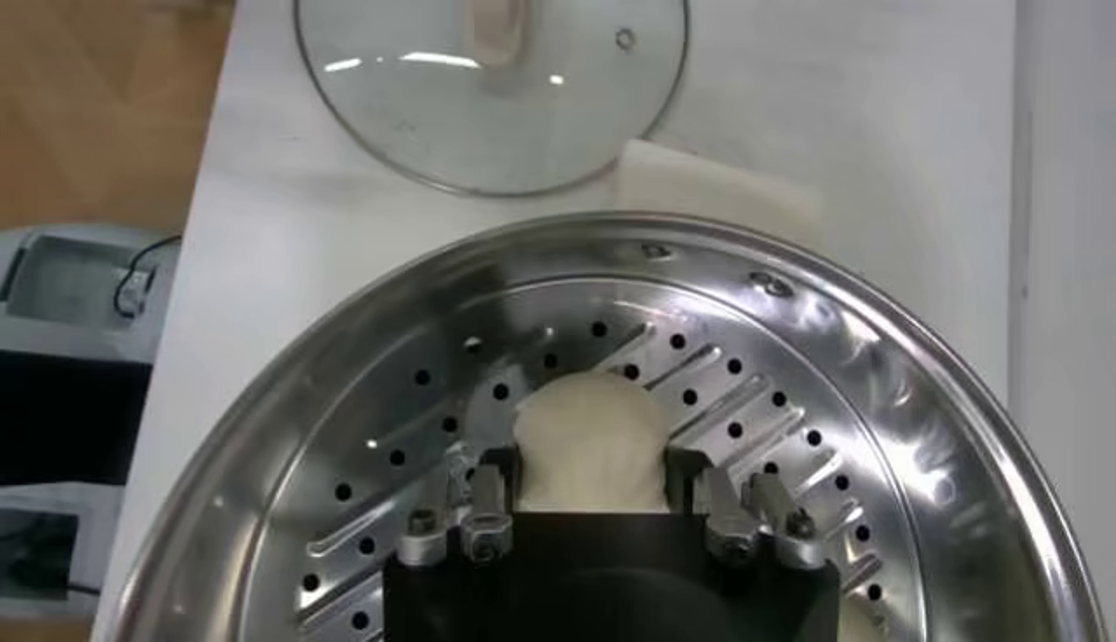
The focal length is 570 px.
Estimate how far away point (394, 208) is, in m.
0.393
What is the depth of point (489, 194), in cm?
39.9
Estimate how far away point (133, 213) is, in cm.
109.7
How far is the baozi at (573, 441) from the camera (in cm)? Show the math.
Real size ≈ 6.1 cm
Endpoints: (517, 441), (666, 441)
Size in pixels = 666 - 517 = 149 px
Depth = focal length * real size / size in pixels = 570 * 6.1 / 149 = 23.3 cm
